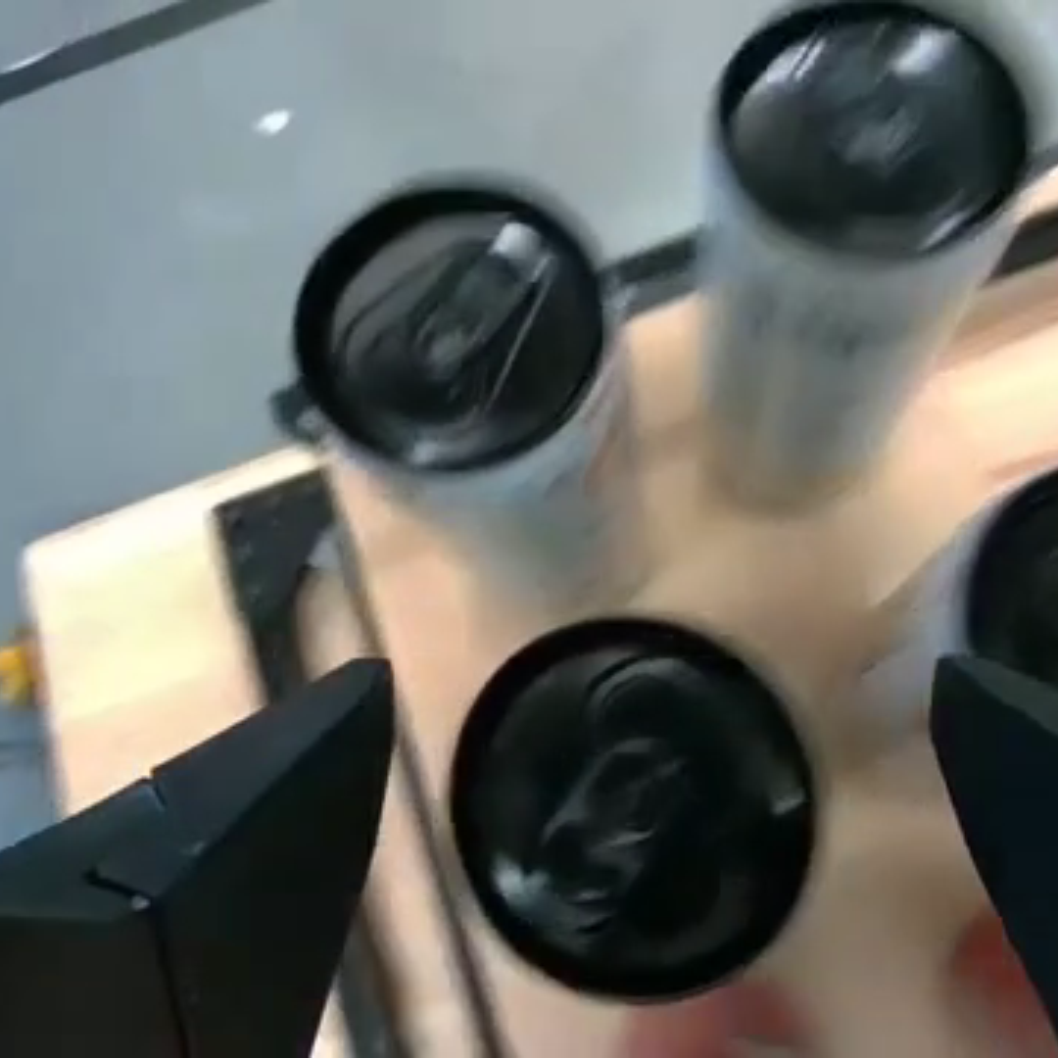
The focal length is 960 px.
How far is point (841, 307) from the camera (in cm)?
16.5
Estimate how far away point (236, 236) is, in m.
1.559
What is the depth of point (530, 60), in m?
1.571
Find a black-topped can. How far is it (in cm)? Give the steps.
Location: (633, 777)
Opposite edges: (633, 618), (633, 1000)
Size in the image = 1000 - 618 = 382 px
Physical size ≈ 5.2 cm
Depth = focal length × physical size / size in the image = 960 × 5.2 / 382 = 13.1 cm
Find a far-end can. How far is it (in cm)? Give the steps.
Location: (465, 383)
Opposite edges: (319, 415), (626, 381)
Size in the image = √((626 - 319)² + (415 - 381)²) = 309 px
Physical size ≈ 5.1 cm
Depth = focal length × physical size / size in the image = 960 × 5.1 / 309 = 15.8 cm
